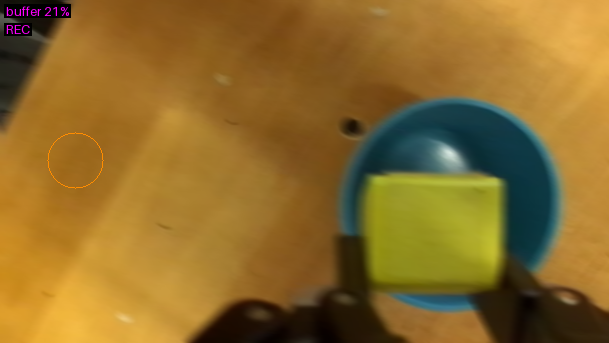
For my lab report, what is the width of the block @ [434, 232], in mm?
Approximately 38 millimeters
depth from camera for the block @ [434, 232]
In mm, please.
Approximately 151 millimeters
